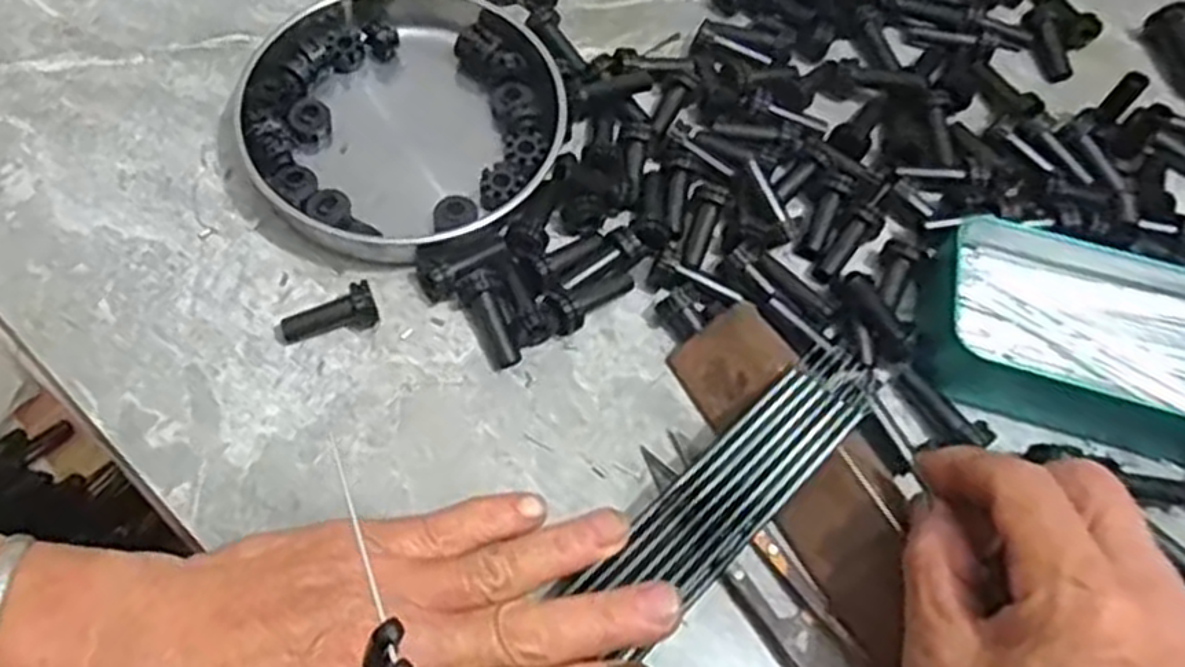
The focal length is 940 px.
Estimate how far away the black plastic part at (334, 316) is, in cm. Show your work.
Endpoints: (275, 330), (377, 308)
Actual size ≈ 4.1 cm
Apparent size = √((377 − 275)² + (330 − 308)²) = 104 px
Depth = focal length × actual size / apparent size = 940 × 4.1 / 104 = 37.1 cm
